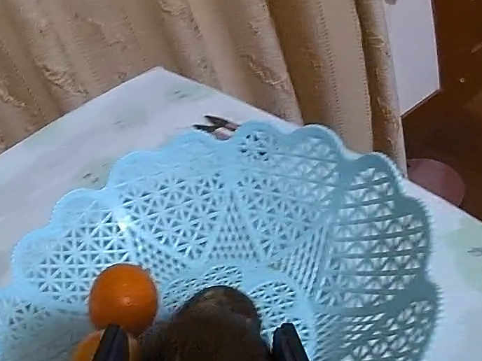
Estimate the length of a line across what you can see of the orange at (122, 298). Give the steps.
Physical size ≈ 3.6 cm
Opposite edges: (90, 292), (158, 306)
Size in the image = sqrt((158 - 90)^2 + (306 - 292)^2) = 69 px
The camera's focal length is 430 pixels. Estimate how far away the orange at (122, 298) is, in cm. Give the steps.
Depth = focal length * physical size / size in the image = 430 * 3.6 / 69 = 22.4 cm
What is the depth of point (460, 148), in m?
1.28
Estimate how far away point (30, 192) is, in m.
0.40
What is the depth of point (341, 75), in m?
0.83
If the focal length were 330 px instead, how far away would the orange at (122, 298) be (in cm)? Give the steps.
Depth = focal length * physical size / size in the image = 330 * 3.6 / 69 = 17.2 cm
